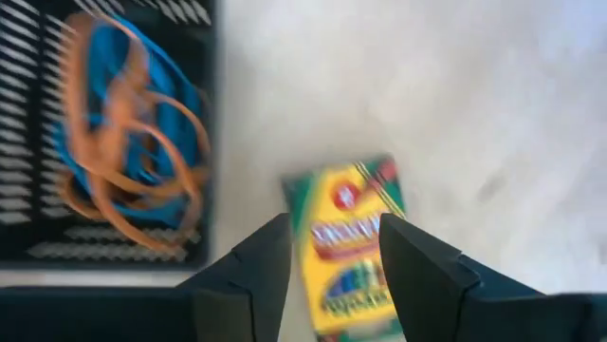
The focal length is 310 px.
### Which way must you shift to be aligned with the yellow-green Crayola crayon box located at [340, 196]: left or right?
Right

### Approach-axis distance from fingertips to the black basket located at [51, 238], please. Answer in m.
0.045 metres

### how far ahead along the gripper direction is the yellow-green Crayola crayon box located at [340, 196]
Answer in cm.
7.7 centimetres

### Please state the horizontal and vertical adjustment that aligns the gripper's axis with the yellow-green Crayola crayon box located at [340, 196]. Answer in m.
Right: 0.010 metres; down: 0.022 metres

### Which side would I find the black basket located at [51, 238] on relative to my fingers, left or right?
Left

